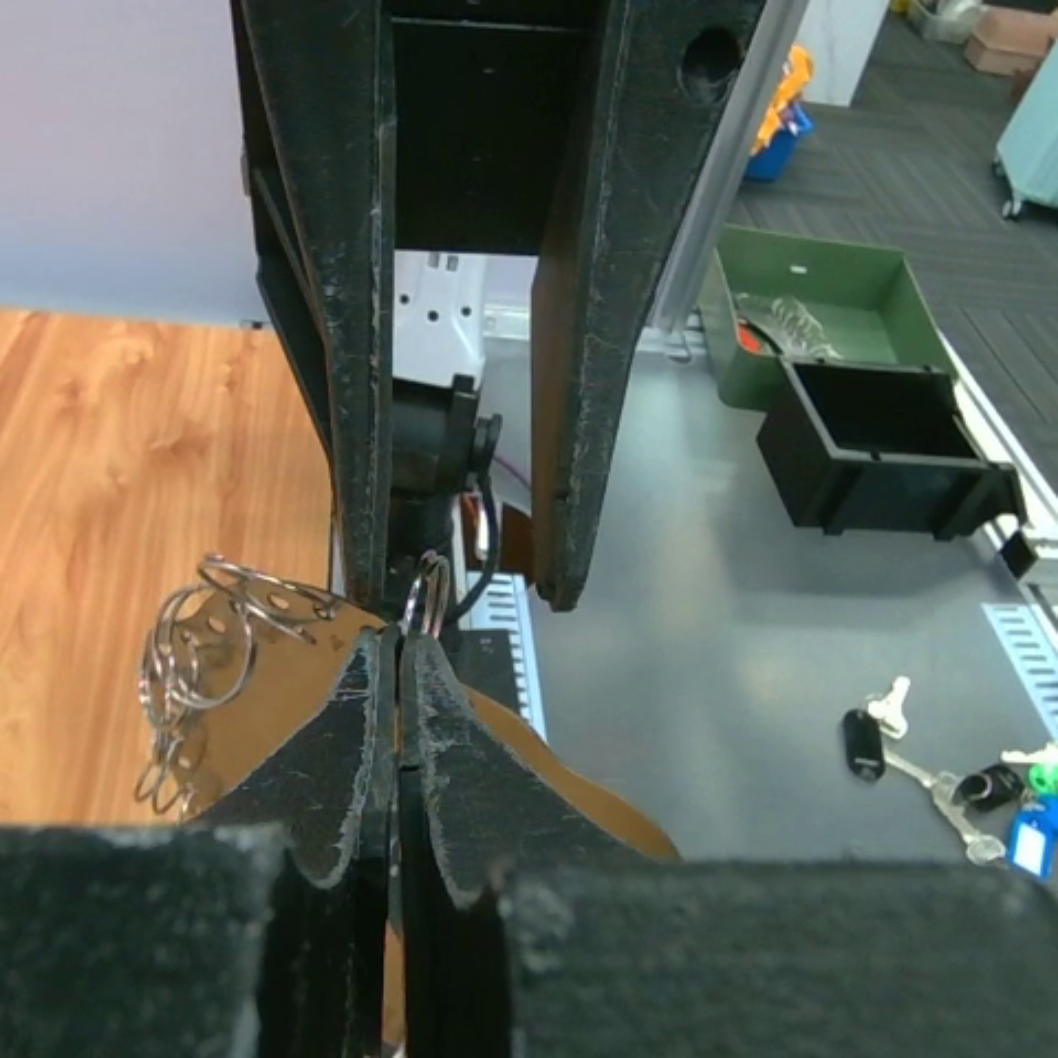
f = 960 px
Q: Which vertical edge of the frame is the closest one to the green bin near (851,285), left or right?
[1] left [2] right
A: 2
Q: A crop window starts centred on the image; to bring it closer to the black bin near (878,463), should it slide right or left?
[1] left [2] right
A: 2
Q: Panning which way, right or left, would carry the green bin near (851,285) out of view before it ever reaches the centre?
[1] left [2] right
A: 1
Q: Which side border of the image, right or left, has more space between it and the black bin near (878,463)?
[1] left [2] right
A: 1
